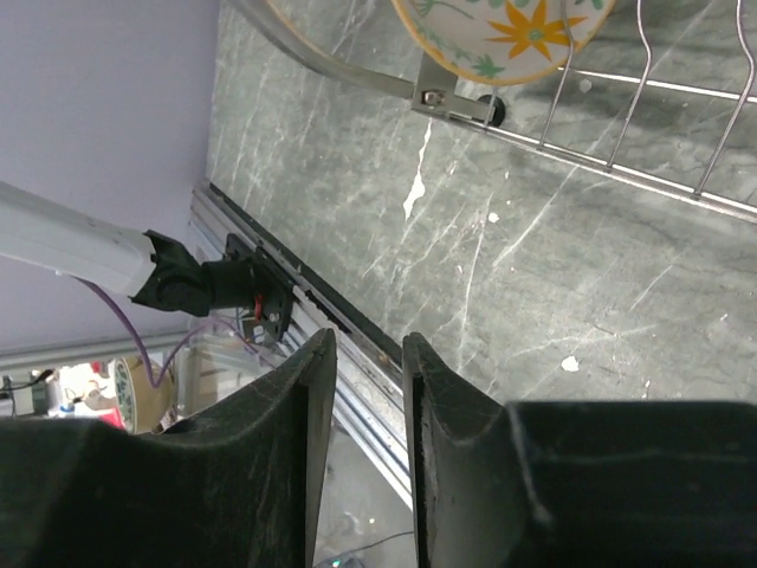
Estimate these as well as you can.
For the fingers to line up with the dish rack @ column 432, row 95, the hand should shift 2.8 centimeters right.
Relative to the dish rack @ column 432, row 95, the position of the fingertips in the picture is lower.
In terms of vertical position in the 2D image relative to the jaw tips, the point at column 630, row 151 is further up.
